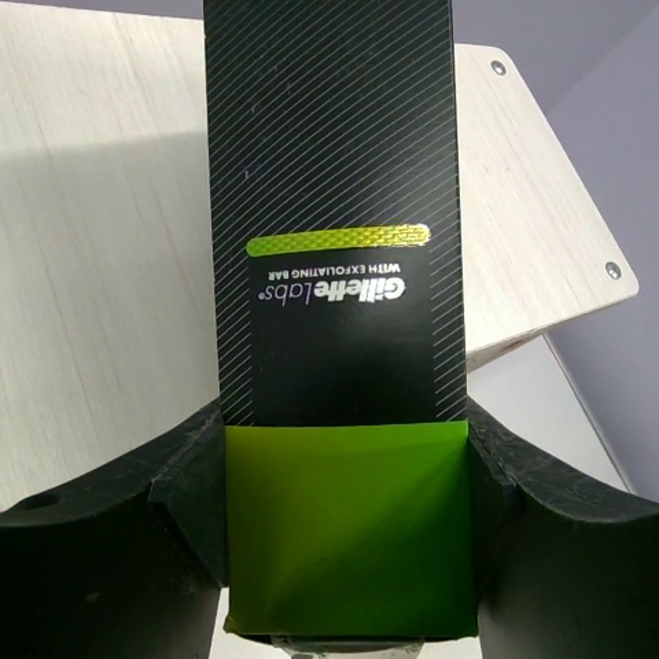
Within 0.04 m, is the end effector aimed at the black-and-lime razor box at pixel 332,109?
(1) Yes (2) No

(2) No

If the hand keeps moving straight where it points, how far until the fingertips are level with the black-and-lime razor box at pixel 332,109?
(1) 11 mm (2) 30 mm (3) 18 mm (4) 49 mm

(2) 30 mm

